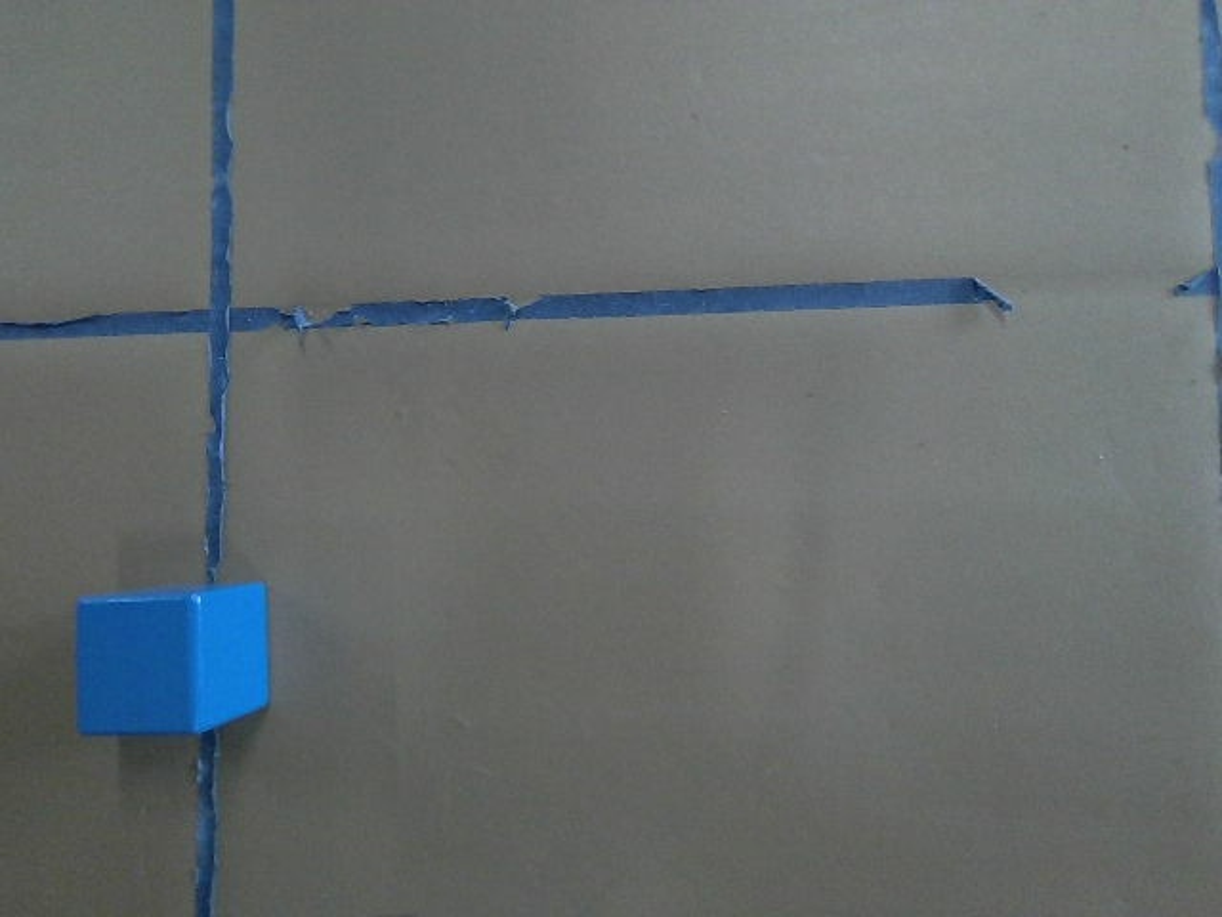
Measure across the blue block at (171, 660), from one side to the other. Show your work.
Real size ≈ 5.1 cm
Edges: (170, 590), (174, 733)
Size in pixels = sqrt((174 - 170)^2 + (733 - 590)^2) = 143 px
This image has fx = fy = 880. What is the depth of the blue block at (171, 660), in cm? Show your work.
Depth = focal length * real size / size in pixels = 880 * 5.1 / 143 = 31.4 cm
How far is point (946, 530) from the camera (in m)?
0.330
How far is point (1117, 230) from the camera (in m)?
0.328
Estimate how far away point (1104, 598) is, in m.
0.321
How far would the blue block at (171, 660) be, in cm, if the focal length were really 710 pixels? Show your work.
Depth = focal length * real size / size in pixels = 710 * 5.1 / 143 = 25.3 cm
